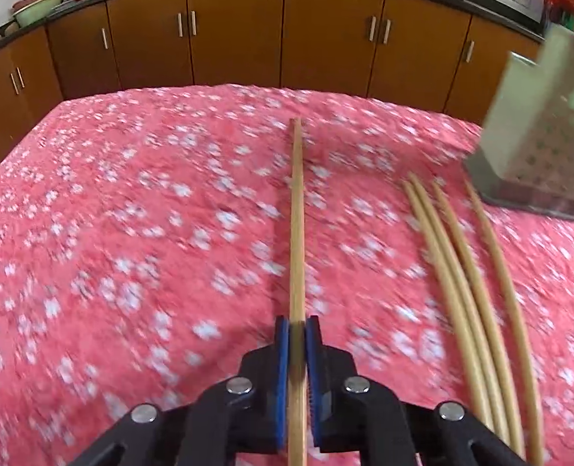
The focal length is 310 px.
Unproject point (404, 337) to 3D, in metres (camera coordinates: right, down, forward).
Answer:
(0.053, 0.047, 0.125)

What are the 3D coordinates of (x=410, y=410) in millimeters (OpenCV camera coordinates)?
(30, 43, 62)

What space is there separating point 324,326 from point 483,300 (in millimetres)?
87

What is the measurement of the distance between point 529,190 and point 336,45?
1122mm

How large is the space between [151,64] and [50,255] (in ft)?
4.258

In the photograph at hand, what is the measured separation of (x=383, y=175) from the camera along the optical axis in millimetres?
198

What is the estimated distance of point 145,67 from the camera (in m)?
1.108

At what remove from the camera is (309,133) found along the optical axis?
22.5cm

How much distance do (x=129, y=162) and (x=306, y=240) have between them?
141 mm

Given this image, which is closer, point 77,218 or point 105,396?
point 105,396

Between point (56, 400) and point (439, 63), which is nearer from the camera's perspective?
point (56, 400)

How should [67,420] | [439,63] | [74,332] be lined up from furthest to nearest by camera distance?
[439,63], [74,332], [67,420]

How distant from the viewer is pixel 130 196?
0.176 meters

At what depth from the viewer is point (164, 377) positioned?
109mm

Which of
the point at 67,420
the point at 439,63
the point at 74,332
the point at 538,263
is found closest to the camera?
the point at 67,420

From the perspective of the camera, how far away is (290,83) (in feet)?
3.898

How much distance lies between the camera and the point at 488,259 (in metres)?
0.157

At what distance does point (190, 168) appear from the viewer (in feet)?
0.634

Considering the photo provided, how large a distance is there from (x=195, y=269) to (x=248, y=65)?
4.005 ft

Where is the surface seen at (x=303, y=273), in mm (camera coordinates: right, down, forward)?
(8, 19, 142)

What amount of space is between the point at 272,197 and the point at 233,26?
1152mm

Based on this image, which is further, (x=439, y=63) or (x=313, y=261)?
(x=439, y=63)

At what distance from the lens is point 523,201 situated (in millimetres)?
184
